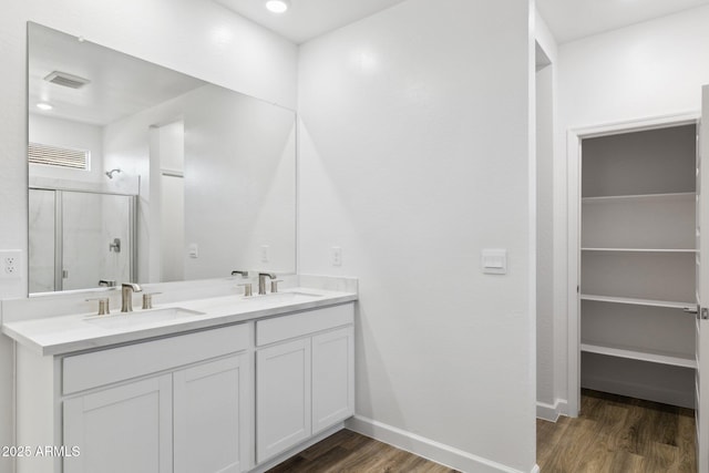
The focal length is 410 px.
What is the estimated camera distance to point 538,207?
9.51 feet

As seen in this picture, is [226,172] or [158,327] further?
[226,172]

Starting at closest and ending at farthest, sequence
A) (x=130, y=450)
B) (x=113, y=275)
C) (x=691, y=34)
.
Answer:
(x=130, y=450)
(x=113, y=275)
(x=691, y=34)

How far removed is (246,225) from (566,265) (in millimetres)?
2249

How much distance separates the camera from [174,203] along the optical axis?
7.72 feet

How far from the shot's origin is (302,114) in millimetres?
2977

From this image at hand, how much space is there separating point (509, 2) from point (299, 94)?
1498 mm

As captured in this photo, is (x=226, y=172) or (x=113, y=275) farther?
(x=226, y=172)

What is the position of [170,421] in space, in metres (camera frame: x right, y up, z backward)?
(-0.75, -0.75, -1.67)

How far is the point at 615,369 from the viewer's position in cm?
338

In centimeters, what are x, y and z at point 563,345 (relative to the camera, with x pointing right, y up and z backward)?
(147, -77, -293)

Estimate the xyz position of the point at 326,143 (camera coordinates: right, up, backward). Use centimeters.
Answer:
(-19, 64, -285)

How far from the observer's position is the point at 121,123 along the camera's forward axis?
208cm

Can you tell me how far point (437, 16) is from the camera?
2.34 metres

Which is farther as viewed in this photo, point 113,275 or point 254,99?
point 254,99

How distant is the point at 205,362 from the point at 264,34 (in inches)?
83.1

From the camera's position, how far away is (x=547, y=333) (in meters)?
2.87

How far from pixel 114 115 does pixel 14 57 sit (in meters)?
0.43

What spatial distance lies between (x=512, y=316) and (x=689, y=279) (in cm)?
192

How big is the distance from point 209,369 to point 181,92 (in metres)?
1.50

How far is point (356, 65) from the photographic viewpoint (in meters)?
2.69

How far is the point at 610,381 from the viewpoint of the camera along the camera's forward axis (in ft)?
11.1

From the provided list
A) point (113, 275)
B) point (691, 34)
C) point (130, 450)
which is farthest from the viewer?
point (691, 34)
